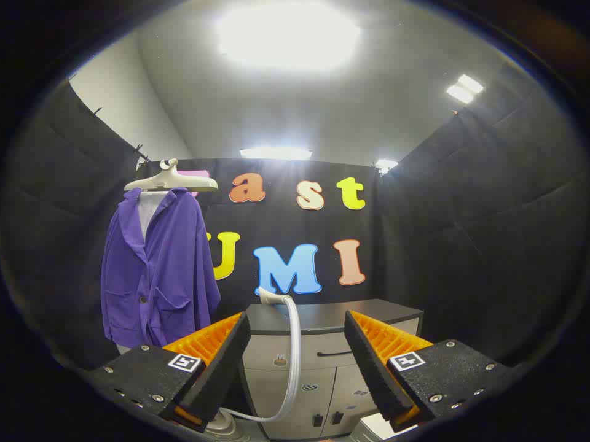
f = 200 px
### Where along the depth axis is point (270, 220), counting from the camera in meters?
1.178 metres

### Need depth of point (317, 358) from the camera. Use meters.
0.391 metres

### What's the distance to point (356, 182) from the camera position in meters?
1.341 metres

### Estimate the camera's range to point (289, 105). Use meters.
2.250 metres

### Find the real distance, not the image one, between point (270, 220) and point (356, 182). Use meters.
0.667 metres

